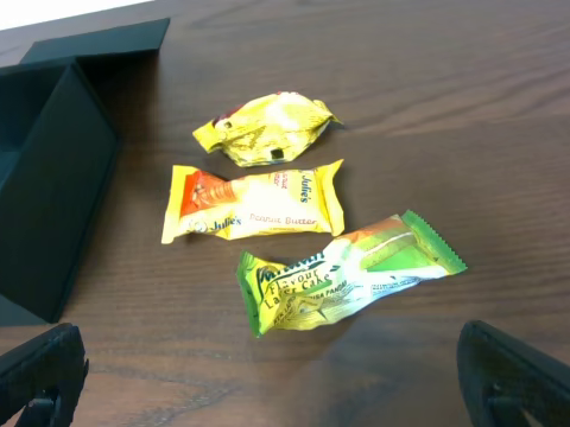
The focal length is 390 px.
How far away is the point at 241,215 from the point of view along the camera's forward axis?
0.252 m

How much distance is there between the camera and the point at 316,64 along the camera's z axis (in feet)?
1.221

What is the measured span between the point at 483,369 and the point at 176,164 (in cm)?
27.5

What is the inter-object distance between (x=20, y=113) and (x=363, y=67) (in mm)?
309

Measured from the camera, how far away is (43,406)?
0.082 metres

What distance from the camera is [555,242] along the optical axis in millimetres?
230

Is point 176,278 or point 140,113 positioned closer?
point 176,278

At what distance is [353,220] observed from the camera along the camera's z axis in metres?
0.257

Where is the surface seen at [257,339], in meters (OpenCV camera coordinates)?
(-0.016, 0.071, 0.216)

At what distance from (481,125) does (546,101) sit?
55mm

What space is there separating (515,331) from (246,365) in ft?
0.463

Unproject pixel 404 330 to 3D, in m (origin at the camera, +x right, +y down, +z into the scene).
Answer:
(0.064, 0.063, 0.210)

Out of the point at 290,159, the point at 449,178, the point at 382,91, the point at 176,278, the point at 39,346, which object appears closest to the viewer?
the point at 39,346

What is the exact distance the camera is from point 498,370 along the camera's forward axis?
7.9 cm

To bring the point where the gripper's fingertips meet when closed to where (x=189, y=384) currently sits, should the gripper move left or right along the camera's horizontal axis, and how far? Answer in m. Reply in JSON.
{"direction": "left", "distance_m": 0.047}

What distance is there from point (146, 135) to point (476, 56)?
0.993 feet

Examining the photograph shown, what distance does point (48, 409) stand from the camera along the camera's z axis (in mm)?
82

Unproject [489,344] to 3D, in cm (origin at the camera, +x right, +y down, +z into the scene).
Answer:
(4.3, 2.8, 8.4)

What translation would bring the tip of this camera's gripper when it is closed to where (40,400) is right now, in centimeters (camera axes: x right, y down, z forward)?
(-4.9, 0.7, -1.2)

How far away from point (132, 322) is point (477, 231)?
219 mm

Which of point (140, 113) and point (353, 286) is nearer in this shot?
point (353, 286)

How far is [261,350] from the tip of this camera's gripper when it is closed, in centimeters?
12.5

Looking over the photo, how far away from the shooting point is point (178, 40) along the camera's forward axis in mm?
443

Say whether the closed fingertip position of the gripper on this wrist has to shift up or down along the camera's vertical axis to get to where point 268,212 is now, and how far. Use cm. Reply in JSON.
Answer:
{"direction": "up", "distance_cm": 3.5}

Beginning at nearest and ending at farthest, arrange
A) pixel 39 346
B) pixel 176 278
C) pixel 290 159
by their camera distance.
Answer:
pixel 39 346 < pixel 176 278 < pixel 290 159

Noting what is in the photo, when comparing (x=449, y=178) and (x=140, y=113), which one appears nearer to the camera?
(x=449, y=178)

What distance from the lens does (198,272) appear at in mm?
248
